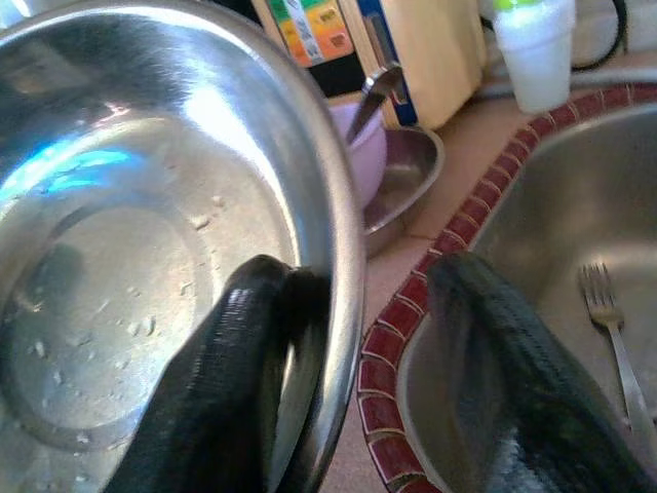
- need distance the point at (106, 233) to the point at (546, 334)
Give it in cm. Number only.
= 14.2
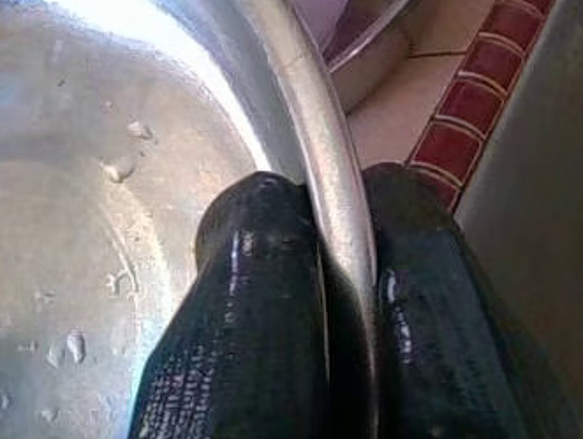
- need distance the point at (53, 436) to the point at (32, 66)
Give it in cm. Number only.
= 7.1
